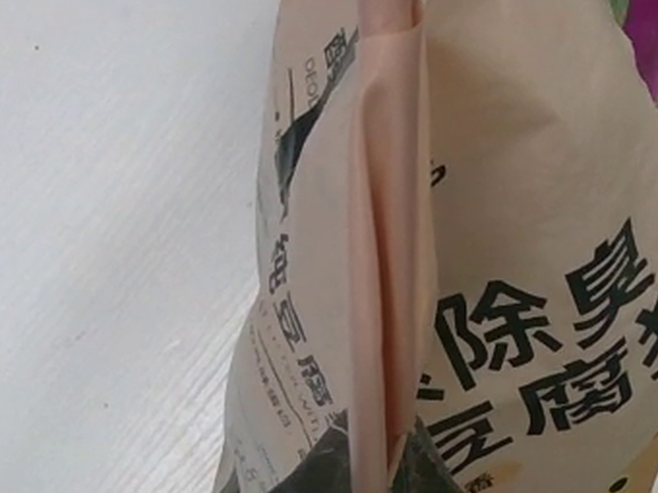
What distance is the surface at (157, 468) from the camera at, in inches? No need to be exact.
~14 in
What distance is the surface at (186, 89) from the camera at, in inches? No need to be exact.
~15 in
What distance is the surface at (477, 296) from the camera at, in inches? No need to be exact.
~6 in
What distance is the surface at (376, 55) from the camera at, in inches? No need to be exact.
~4 in
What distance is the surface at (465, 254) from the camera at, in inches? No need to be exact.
~6 in
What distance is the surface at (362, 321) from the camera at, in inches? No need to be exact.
~4 in
